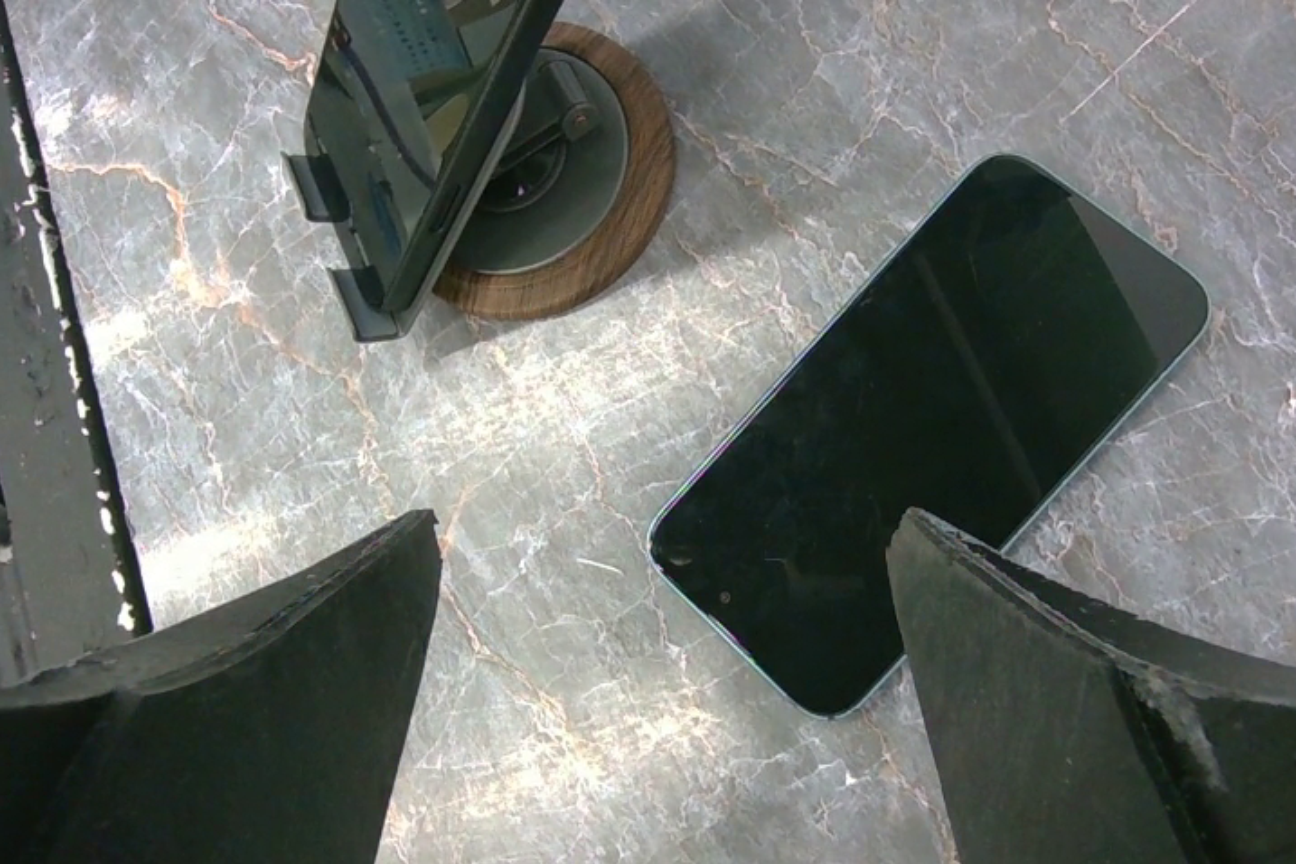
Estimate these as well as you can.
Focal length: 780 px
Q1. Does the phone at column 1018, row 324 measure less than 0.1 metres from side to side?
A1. yes

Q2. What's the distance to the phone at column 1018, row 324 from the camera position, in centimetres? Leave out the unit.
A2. 19.9

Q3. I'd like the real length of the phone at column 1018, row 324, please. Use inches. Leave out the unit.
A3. 5.7

